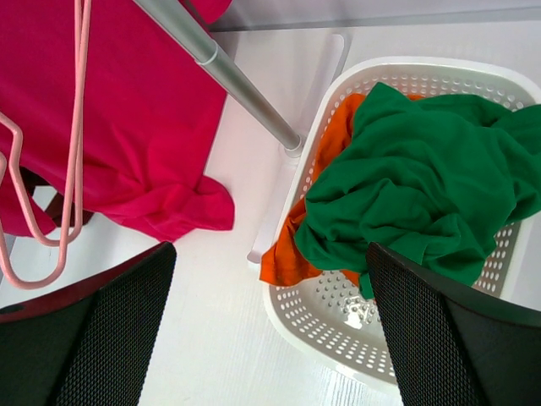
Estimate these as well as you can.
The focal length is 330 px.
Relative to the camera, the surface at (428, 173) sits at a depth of 31 centimeters.
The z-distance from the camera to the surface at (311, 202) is 34 centimeters.
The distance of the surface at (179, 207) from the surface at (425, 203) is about 36 centimeters.
